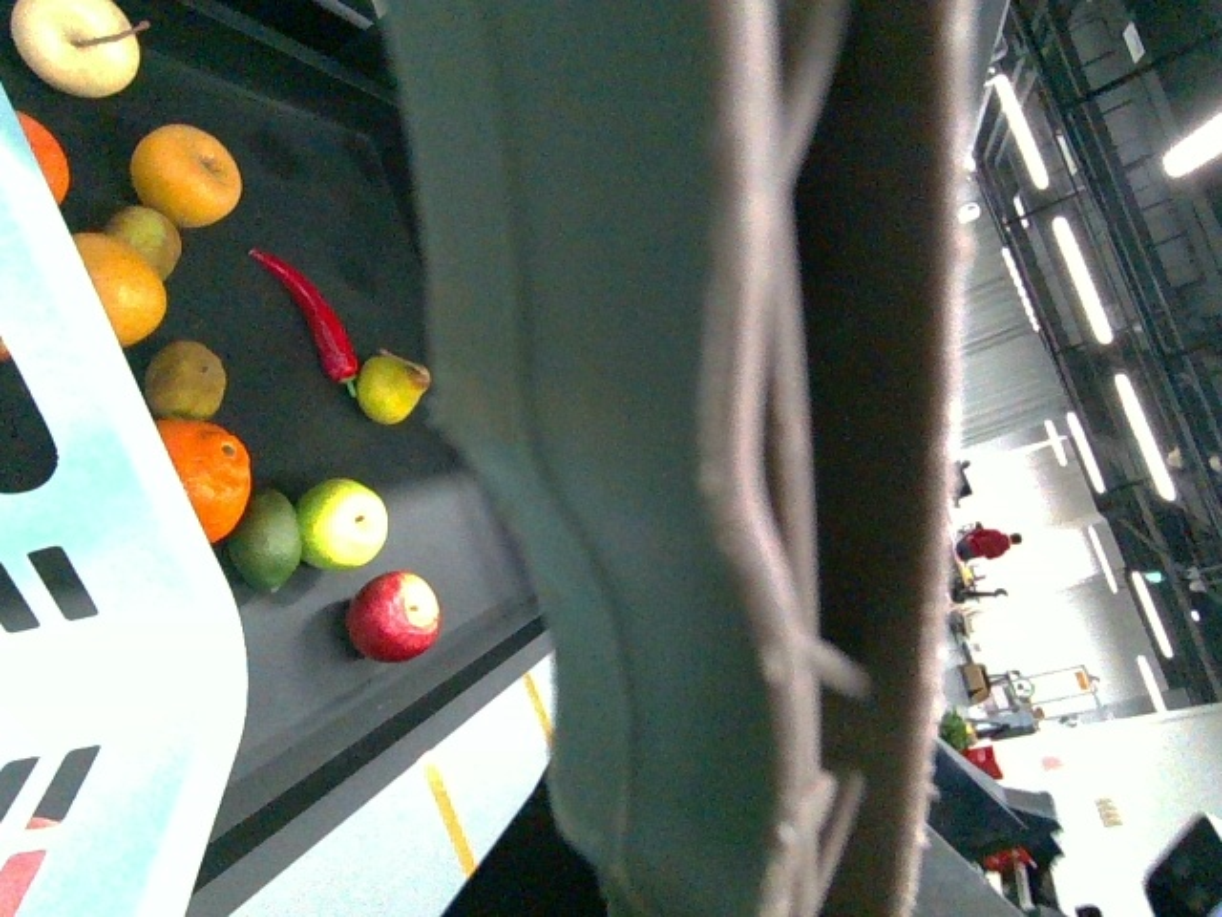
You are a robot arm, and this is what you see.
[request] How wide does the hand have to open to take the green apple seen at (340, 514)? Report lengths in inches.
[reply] Around 2.8 inches.
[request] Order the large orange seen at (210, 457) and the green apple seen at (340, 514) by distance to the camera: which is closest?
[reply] The large orange.
